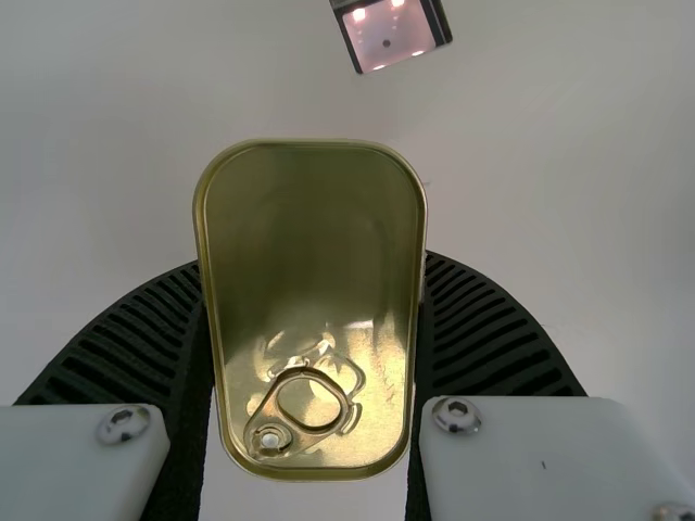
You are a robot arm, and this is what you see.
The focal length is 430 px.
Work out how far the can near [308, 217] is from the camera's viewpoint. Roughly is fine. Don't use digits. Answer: ten centimetres
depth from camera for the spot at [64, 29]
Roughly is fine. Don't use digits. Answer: twenty-three centimetres
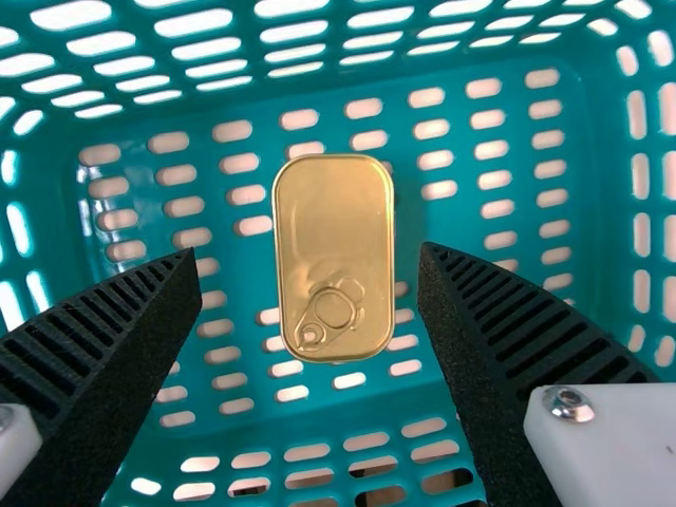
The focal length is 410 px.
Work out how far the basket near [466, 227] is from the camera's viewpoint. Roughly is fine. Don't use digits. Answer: twenty-six centimetres
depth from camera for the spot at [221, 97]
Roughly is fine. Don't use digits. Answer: twenty-one centimetres
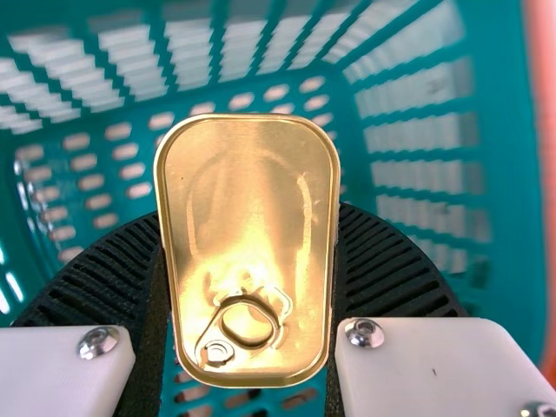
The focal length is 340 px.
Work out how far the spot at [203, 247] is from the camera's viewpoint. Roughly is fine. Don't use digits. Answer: eleven centimetres
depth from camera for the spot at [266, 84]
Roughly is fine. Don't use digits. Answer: thirty-two centimetres
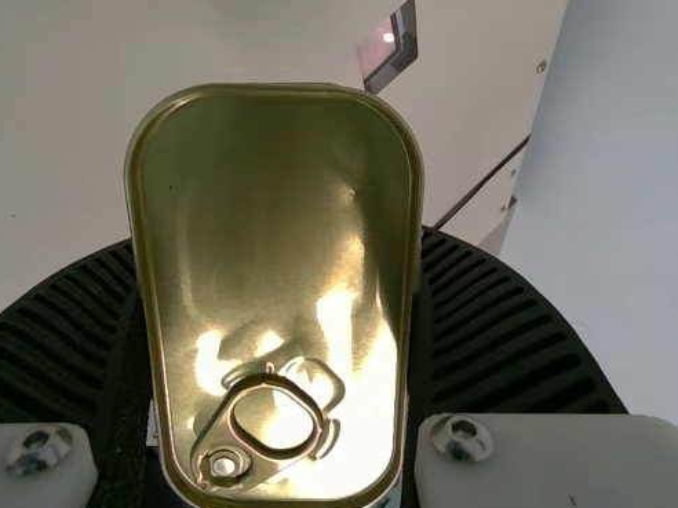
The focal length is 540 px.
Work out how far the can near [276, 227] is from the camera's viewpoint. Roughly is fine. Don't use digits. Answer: ten centimetres
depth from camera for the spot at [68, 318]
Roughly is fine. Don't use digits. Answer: ten centimetres
